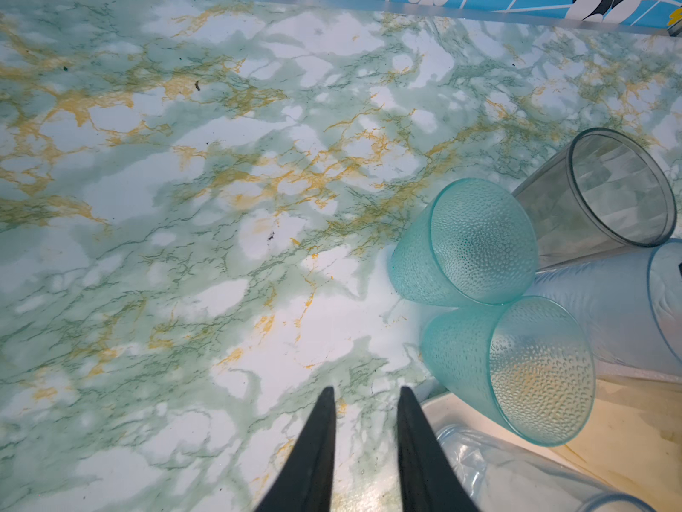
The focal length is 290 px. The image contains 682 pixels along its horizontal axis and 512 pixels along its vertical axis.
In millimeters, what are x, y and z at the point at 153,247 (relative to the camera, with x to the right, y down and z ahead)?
(-153, -8, 251)

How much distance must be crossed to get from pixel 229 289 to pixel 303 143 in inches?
5.88

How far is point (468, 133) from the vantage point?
330 millimetres

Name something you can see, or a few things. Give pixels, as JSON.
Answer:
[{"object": "teal glasses", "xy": [469, 243]}]

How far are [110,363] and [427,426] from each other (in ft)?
0.819

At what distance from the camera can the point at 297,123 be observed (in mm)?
293

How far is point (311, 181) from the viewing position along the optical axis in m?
0.285

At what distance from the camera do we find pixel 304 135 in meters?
0.292

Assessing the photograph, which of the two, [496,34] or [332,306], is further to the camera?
[496,34]

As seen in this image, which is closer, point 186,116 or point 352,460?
point 352,460

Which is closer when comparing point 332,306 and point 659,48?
point 332,306

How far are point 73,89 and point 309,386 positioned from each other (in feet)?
1.033

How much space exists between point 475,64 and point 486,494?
421 mm

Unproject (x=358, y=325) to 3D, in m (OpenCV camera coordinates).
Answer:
(0.018, 0.059, 0.268)

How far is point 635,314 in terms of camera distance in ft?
0.523

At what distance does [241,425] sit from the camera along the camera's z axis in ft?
0.787

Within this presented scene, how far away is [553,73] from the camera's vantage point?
376mm

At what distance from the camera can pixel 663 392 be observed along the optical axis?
16.8 centimetres
